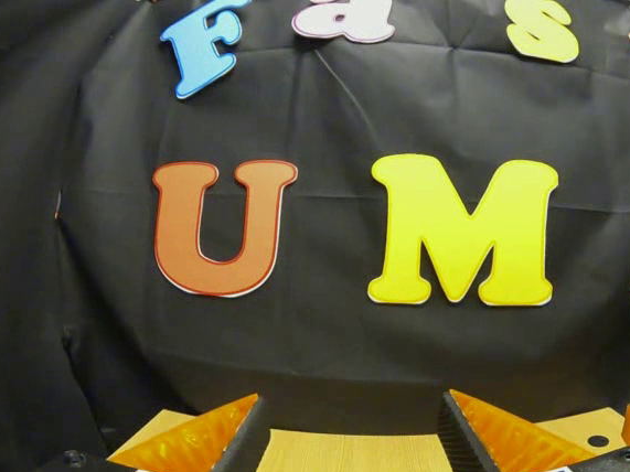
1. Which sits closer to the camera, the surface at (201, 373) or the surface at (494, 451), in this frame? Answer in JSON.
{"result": "surface at (494, 451)"}
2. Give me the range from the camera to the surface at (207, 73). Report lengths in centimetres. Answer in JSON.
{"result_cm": 67.5}
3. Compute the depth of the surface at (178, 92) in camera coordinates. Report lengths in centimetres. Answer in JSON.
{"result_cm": 68.1}
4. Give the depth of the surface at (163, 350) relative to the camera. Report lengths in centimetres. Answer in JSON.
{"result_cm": 64.7}
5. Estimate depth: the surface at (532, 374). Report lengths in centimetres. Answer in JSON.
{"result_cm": 55.2}
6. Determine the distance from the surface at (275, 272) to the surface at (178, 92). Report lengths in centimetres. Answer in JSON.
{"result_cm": 49.7}
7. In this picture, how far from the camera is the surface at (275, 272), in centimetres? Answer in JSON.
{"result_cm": 63.5}
